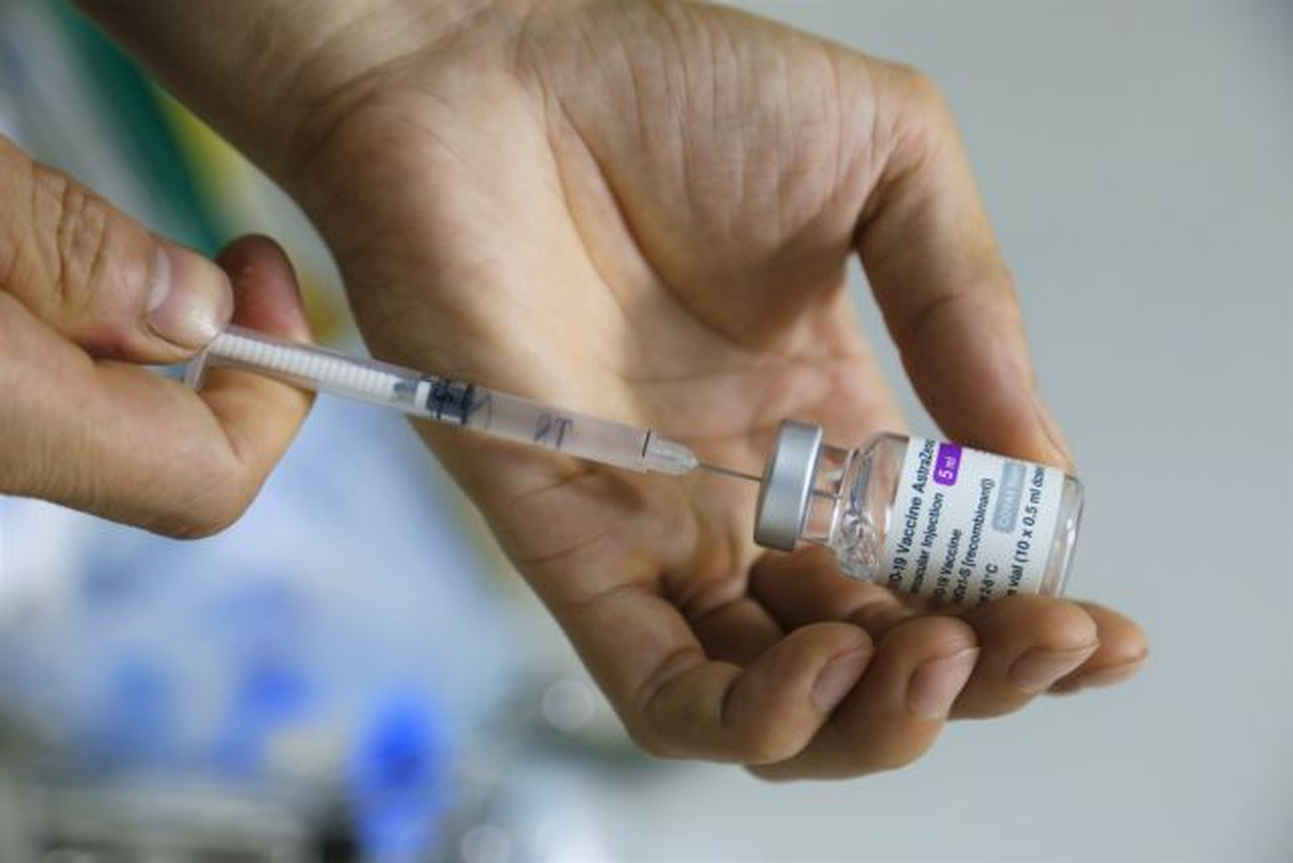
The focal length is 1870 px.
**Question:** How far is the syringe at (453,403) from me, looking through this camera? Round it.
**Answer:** about 31 cm

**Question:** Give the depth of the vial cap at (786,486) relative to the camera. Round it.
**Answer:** about 29 cm

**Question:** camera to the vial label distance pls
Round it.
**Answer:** about 28 cm

